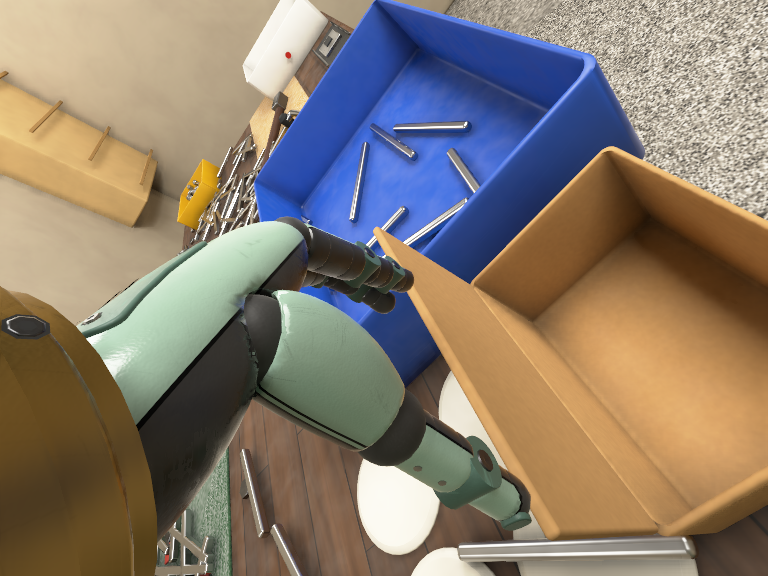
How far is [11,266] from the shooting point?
1445mm

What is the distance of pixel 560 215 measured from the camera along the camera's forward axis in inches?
13.45

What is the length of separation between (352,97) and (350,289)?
807 mm

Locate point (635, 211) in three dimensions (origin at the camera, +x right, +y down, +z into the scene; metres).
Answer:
(0.234, -0.071, 0.369)

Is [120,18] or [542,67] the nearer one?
[542,67]

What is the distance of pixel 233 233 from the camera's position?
3.85 inches

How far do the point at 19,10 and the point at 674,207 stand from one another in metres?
2.692

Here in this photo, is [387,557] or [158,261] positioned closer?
[387,557]

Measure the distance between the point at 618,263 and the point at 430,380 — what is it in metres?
0.253

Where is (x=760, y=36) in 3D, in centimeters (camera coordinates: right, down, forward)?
(100.4, -67.1, 106.0)

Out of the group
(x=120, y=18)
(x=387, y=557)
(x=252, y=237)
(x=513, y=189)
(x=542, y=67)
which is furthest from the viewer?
(x=120, y=18)

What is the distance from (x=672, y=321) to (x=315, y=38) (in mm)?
1573

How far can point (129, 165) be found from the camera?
2.128m

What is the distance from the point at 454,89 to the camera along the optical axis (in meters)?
0.696

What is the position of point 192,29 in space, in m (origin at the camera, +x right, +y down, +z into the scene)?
(-0.984, -1.328, 2.043)

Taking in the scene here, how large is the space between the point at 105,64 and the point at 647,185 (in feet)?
8.472

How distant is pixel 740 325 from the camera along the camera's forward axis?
0.305 m

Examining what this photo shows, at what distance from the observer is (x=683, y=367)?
1.052ft

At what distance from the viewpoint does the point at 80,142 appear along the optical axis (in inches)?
78.09

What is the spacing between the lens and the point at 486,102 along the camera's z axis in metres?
0.619

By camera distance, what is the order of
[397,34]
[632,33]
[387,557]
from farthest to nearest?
[632,33], [397,34], [387,557]

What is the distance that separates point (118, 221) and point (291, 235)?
2.339 m
